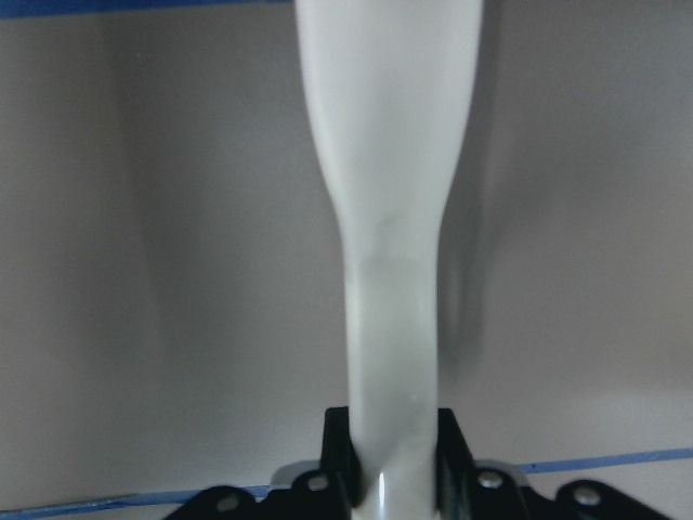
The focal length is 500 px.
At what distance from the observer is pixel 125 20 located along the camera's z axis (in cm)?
15.3

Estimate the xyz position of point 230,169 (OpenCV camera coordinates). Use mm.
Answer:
(-43, -33, 180)

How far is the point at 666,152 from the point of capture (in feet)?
0.623

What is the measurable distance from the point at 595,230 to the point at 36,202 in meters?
0.214

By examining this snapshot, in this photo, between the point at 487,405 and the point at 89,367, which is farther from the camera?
the point at 487,405

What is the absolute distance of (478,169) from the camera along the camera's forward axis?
18.7 centimetres

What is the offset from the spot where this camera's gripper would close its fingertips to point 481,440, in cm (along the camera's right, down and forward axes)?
(5.7, 3.7, 10.6)

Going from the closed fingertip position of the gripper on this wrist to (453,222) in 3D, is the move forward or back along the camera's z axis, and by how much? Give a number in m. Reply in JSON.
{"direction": "forward", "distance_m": 0.038}

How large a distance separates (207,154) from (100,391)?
0.127 meters

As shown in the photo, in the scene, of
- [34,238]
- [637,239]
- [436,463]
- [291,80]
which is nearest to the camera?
[436,463]

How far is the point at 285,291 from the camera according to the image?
0.209 metres

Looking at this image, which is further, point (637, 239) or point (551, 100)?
point (637, 239)

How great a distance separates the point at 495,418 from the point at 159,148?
0.203 metres

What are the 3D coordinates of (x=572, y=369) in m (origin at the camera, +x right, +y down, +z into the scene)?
(0.109, 0.053, 0.245)

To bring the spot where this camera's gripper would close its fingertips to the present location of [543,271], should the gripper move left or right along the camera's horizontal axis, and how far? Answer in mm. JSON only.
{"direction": "right", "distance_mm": 70}

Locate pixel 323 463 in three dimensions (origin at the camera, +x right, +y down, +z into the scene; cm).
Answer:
(-0.7, 5.0, 12.5)

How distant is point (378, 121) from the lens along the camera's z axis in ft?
0.369

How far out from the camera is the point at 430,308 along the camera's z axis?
0.123 metres

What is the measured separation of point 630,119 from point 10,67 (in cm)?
21.0

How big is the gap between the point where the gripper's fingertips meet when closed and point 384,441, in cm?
3.5

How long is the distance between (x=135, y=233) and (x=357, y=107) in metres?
0.115

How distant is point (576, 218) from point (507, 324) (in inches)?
2.20

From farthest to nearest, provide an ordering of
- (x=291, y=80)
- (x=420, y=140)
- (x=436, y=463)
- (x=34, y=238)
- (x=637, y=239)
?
(x=637, y=239), (x=34, y=238), (x=291, y=80), (x=436, y=463), (x=420, y=140)

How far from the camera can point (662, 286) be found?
22.3cm

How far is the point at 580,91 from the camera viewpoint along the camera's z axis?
175 mm

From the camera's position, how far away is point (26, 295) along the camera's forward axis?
0.199m

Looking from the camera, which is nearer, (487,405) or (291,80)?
(291,80)
